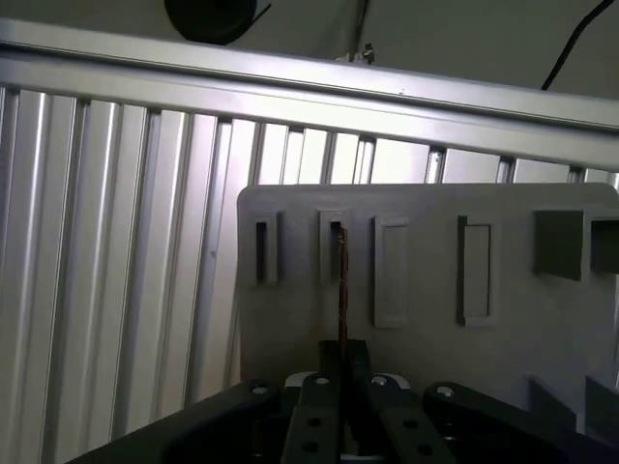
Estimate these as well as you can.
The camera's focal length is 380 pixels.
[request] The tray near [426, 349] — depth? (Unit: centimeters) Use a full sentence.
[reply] From the viewpoint of this photo, the tray near [426, 349] is 20.8 centimeters away.
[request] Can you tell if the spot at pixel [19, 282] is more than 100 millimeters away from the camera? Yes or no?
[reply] yes
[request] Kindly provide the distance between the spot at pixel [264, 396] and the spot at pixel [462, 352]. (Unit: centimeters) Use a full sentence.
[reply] The Euclidean distance from the spot at pixel [264, 396] to the spot at pixel [462, 352] measures 14.1 centimeters.
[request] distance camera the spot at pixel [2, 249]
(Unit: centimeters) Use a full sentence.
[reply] The camera is separated from the spot at pixel [2, 249] by 21.4 centimeters.
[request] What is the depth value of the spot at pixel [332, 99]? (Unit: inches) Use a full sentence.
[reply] The camera sees the spot at pixel [332, 99] at a depth of 8.3 inches.
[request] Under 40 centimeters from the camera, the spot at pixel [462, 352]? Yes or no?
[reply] yes
